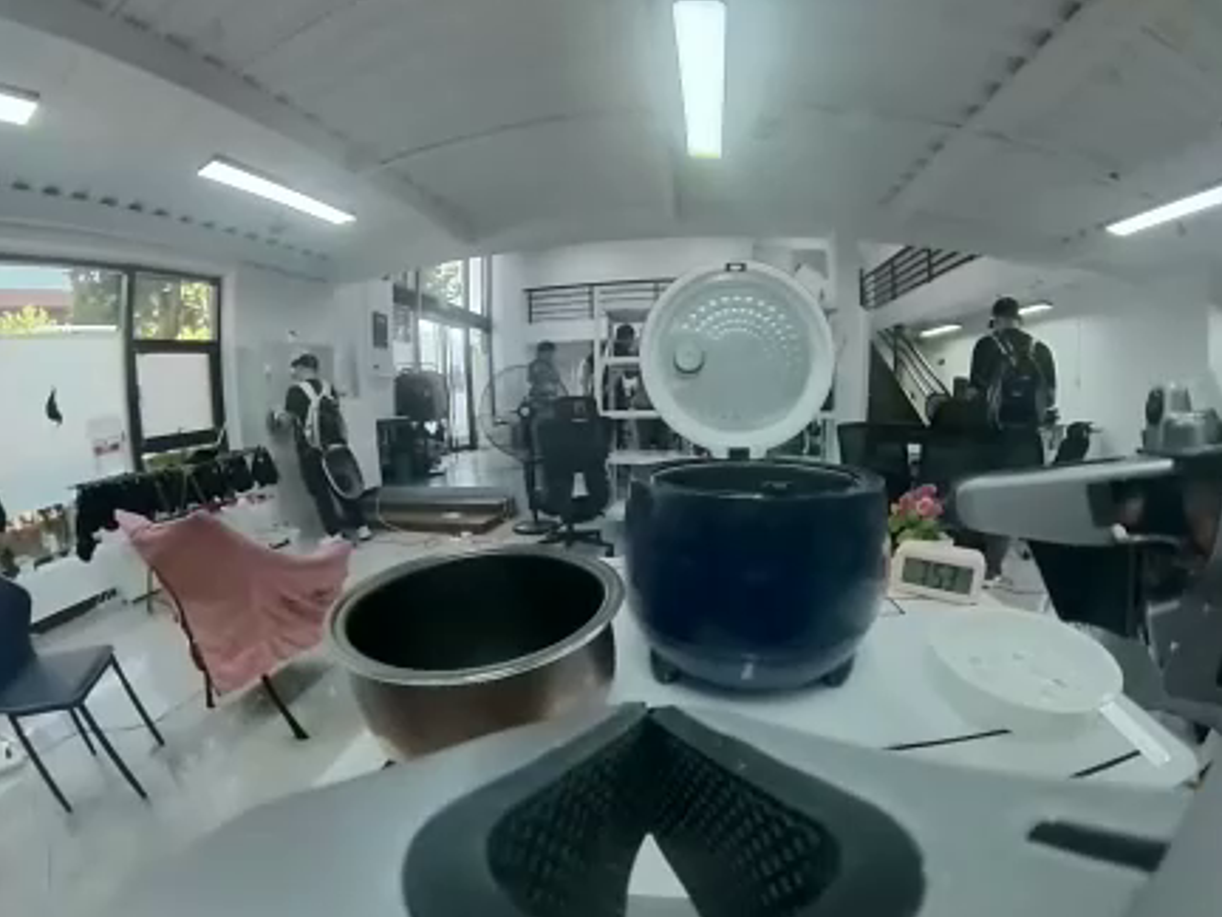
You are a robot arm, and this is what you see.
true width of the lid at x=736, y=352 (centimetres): 26.6
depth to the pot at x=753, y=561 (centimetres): 36.2
